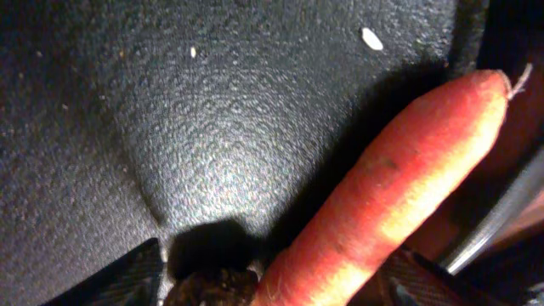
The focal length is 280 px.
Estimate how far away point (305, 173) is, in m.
0.09
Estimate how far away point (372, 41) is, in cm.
6.2
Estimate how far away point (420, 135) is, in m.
0.07
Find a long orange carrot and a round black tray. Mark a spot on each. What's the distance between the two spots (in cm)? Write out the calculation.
Long orange carrot: at (383, 195), depth ≈ 7.1 cm
Round black tray: at (170, 127), depth ≈ 7.3 cm
Difference across the image ≈ 5.8 cm
Depth difference = 7.3 - 7.1 = 0.2 cm
Distance = sqrt(difference across the image^2 + depth difference^2) = sqrt(5.8^2 + 0.2^2) = 5.8 cm
